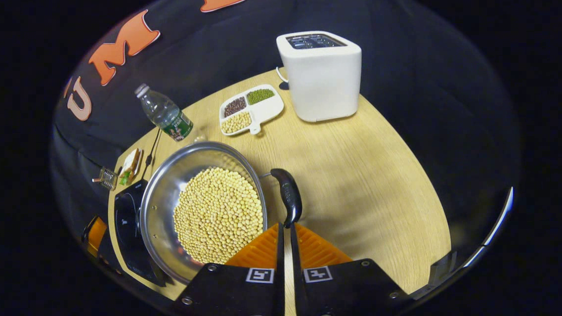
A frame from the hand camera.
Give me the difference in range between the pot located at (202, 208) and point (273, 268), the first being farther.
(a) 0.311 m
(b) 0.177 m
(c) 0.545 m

b

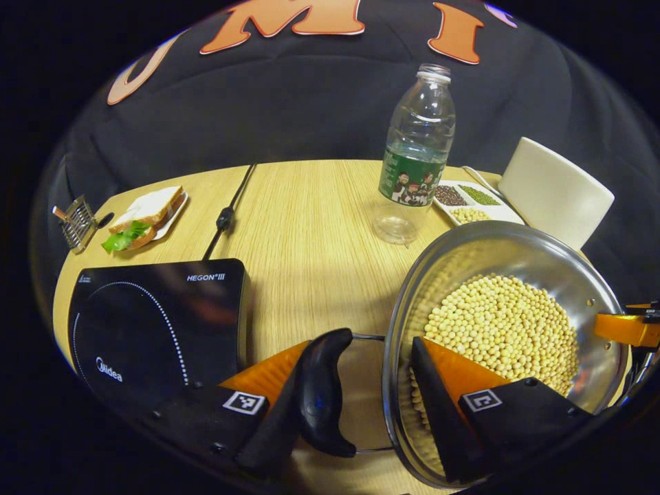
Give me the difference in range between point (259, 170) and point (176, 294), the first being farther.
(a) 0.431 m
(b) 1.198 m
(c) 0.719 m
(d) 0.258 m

d

